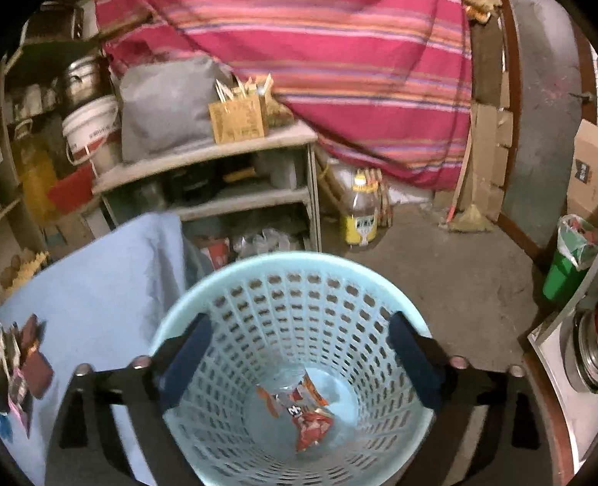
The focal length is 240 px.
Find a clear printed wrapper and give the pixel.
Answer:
[294, 398]

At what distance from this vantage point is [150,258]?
1.060 ft

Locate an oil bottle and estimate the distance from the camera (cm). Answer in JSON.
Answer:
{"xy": [361, 214], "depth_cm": 95.7}

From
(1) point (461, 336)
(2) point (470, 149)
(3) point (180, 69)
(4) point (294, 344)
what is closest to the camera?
(4) point (294, 344)

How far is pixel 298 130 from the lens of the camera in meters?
0.686

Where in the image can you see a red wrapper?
[312,428]

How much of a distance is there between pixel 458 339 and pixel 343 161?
3.066ft

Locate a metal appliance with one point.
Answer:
[582, 348]

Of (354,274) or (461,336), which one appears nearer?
(354,274)

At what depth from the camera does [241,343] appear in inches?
11.40

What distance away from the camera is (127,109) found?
562 millimetres

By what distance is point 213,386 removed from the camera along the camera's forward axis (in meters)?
0.238

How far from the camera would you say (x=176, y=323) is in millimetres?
201

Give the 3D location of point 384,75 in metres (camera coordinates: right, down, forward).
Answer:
(0.372, -0.734, 0.794)

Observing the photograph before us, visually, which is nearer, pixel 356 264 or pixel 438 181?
pixel 356 264

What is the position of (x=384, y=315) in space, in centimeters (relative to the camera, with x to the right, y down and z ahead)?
(8.9, 7.6, 22.7)

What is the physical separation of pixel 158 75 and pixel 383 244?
3.820 ft

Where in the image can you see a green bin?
(567, 263)

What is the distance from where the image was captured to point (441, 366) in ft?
0.215

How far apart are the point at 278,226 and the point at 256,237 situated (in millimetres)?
122

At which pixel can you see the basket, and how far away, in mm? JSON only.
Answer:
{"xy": [290, 260], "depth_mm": 266}

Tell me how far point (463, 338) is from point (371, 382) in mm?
636

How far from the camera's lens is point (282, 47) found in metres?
0.692
